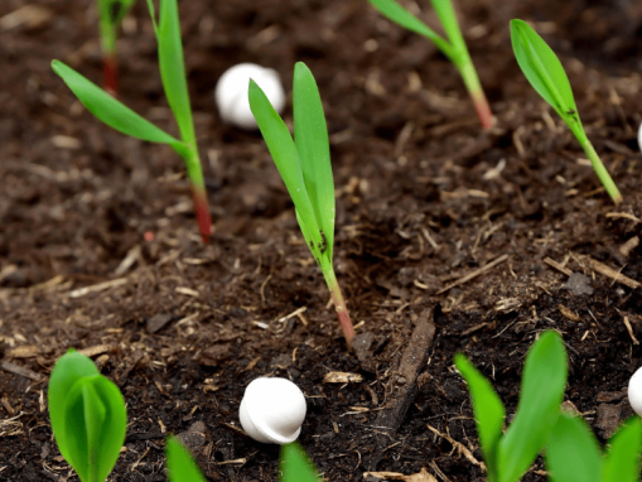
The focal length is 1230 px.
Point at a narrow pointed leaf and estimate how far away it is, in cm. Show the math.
Position in the image: (315, 153)
Endpoints: (300, 62), (331, 259)
Span in pixels = √((331 - 300)² + (259 - 62)²) = 199 px
True span ≈ 5.7 cm
Distance from the camera = focal length × true span / span in pixels = 1230 × 5.7 / 199 = 35.2 cm
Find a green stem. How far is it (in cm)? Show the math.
Position in the image: (198, 192)
Endpoints: (189, 146), (207, 241)
Span in pixels = √((207 - 189)² + (241 - 146)²) = 97 px
True span ≈ 3.2 cm
Distance from the camera = focal length × true span / span in pixels = 1230 × 3.2 / 97 = 40.6 cm
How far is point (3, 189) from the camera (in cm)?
47.5
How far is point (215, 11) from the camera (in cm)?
54.6
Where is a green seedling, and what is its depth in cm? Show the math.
Position in the image: (307, 173)
Endpoints: (297, 64), (347, 342)
Span in pixels = √((347 - 297)² + (342 - 64)²) = 282 px
True span ≈ 8.0 cm
Distance from the camera = focal length × true span / span in pixels = 1230 × 8.0 / 282 = 34.9 cm
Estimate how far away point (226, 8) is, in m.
0.545
